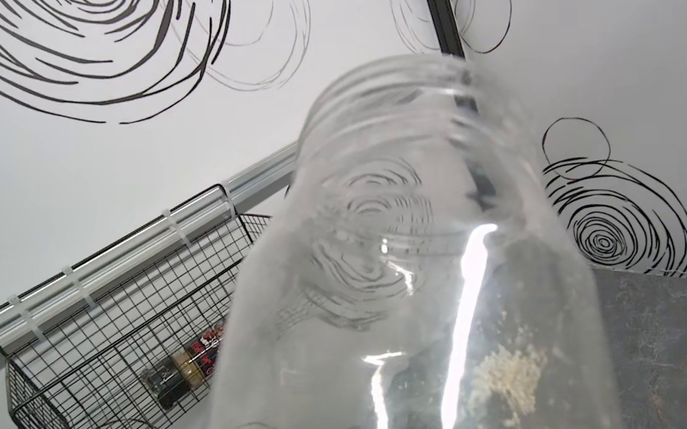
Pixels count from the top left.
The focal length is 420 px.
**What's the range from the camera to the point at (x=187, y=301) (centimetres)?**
52.0 cm

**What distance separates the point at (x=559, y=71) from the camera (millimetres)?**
695 mm

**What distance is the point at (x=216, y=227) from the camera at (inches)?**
21.3 in

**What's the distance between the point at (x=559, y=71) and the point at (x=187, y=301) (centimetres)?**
66.6 cm

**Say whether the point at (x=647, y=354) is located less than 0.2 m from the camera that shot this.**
no

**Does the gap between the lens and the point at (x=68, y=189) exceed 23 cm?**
yes

